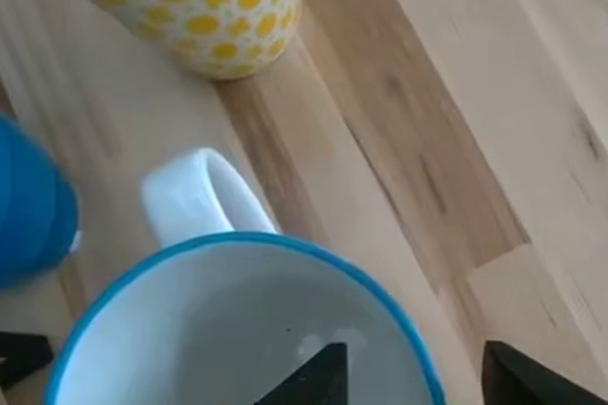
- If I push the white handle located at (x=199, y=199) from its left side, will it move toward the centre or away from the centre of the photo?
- toward the centre
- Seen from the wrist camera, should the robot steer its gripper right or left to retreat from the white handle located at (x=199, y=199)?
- right
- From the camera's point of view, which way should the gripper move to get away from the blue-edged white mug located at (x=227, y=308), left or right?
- right
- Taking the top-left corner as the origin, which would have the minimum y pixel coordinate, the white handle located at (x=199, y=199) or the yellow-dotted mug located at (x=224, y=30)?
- the yellow-dotted mug
